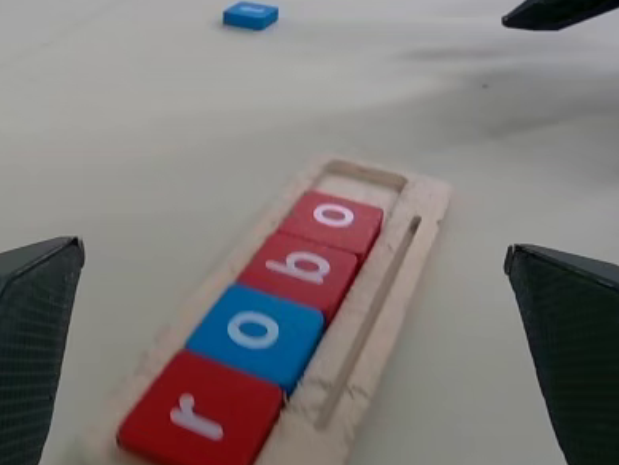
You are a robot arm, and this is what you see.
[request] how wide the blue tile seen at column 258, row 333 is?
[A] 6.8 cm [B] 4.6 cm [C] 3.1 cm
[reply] [C]
